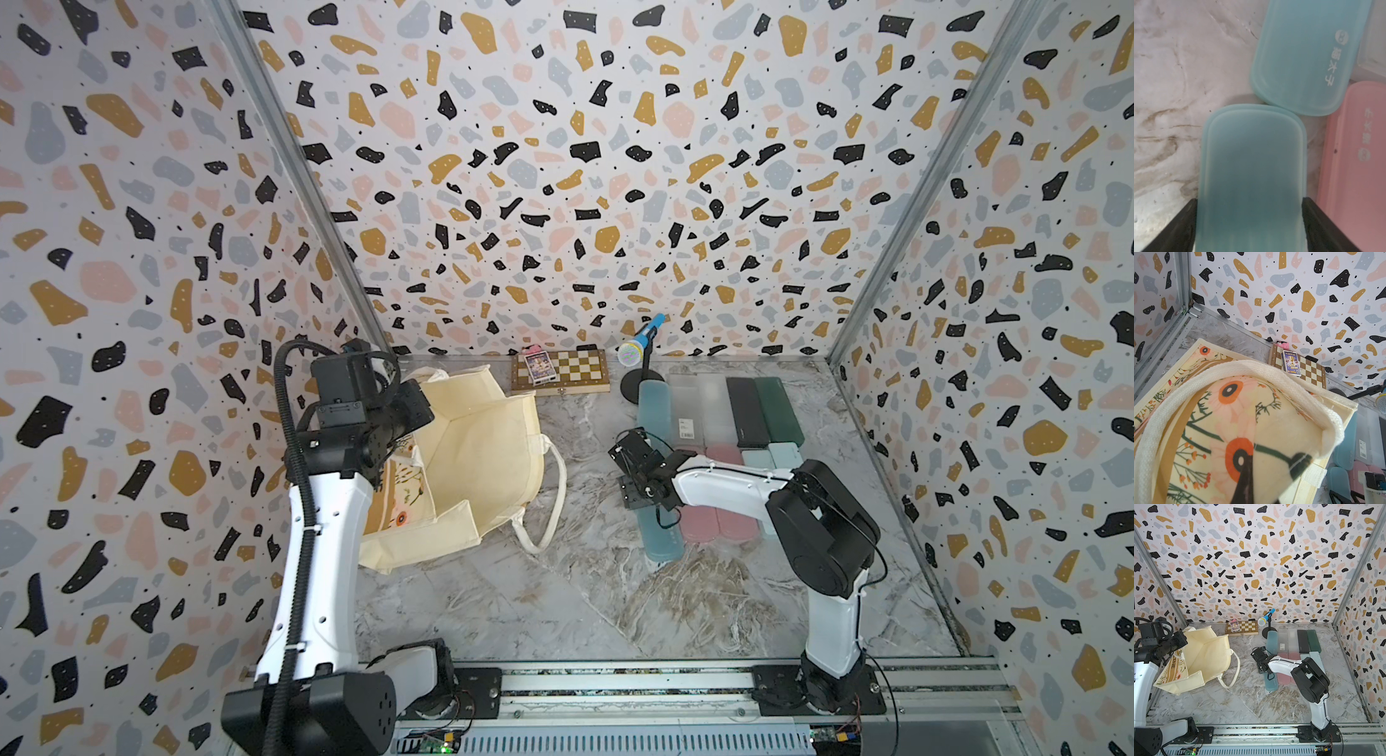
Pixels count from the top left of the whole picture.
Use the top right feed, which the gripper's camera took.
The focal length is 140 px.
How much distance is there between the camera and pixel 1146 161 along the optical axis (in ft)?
0.312

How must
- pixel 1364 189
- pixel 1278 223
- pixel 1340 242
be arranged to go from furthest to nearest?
pixel 1364 189 → pixel 1278 223 → pixel 1340 242

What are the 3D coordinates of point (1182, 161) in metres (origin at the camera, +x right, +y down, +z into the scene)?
(-0.057, 0.024, 0.100)

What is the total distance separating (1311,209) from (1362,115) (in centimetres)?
7.7

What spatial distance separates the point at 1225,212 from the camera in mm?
85

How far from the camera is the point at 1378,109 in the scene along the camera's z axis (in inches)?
4.63

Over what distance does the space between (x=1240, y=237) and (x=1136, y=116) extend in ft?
0.339

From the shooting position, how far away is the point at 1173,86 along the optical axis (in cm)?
10.1

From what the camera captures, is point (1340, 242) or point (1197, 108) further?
point (1197, 108)

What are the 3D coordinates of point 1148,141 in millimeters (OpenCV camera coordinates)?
(-80, 10, 96)

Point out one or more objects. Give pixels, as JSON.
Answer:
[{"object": "translucent blue pencil case", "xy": [1253, 163]}]

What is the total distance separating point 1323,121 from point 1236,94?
0.257 feet

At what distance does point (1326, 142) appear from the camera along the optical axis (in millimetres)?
125

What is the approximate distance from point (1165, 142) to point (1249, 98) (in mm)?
70

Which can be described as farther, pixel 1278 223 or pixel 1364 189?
pixel 1364 189

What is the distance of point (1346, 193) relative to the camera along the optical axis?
0.360 ft

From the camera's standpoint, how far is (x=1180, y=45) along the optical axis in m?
0.104

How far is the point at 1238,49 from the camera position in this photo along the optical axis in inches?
4.46
